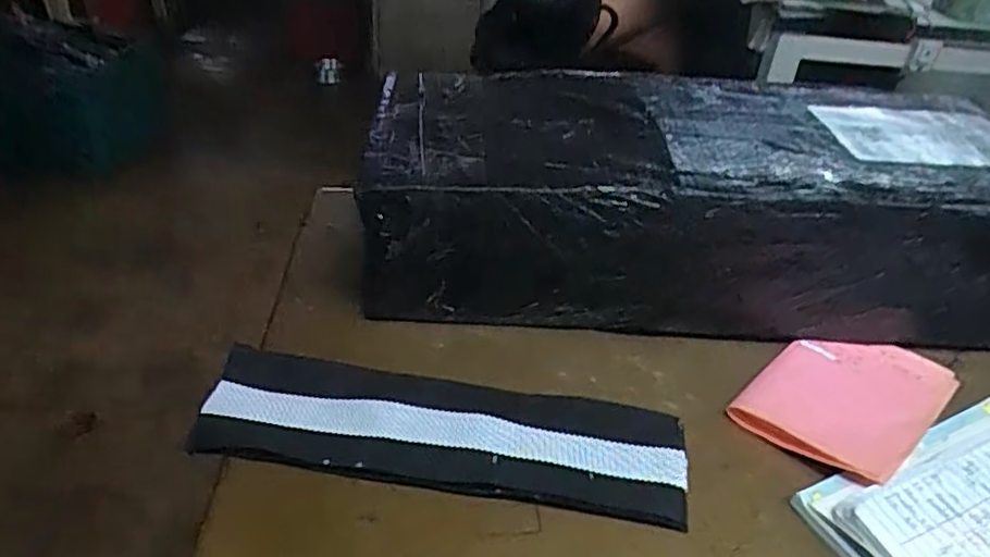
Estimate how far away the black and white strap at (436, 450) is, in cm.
41.5
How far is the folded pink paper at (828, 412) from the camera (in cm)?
46.6
